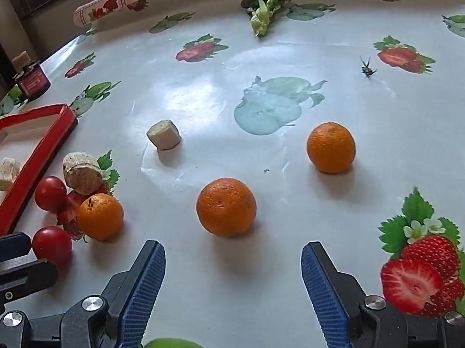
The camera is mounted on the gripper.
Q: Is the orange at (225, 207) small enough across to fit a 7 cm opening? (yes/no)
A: yes
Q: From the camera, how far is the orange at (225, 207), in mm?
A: 166
